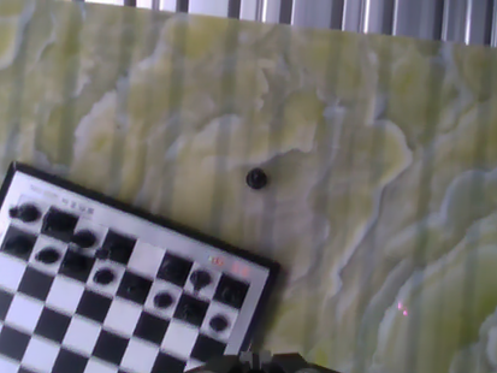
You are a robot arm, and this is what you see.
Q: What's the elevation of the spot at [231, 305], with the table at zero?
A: 1.5 centimeters
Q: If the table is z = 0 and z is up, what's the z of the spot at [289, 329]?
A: 0.0 centimeters
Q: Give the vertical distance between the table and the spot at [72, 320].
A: 1.6 centimeters
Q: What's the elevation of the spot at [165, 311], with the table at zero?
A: 1.6 centimeters
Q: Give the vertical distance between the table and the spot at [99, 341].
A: 1.6 centimeters
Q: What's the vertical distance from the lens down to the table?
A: 40.0 centimeters
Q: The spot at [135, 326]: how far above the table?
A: 1.6 centimeters
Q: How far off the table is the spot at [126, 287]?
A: 1.6 centimeters
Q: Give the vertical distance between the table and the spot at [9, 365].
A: 1.6 centimeters
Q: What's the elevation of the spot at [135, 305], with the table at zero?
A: 1.6 centimeters
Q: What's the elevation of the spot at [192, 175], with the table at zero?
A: 0.0 centimeters
